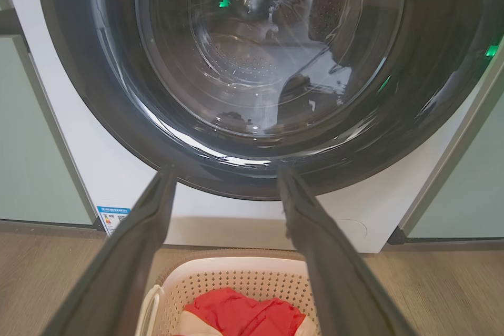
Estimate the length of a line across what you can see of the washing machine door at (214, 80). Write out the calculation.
Physical size ≈ 47.6 cm
Endpoints: (70, 80), (477, 80)
Apparent size = 477 − 70 = 407 px
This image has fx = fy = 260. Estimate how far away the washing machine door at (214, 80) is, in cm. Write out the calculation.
Depth = focal length × physical size / apparent size = 260 × 47.6 / 407 = 30.4 cm
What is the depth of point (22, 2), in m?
0.296
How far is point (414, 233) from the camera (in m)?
0.533
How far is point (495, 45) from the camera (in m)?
0.257
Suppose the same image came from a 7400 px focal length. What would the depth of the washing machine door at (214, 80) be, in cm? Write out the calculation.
Depth = focal length × physical size / apparent size = 7400 × 47.6 / 407 = 865.5 cm
